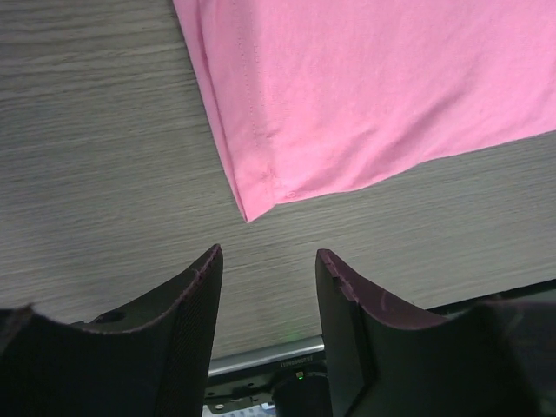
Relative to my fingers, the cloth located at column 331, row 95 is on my right.
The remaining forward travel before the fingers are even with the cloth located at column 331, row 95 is 7.6 centimeters.
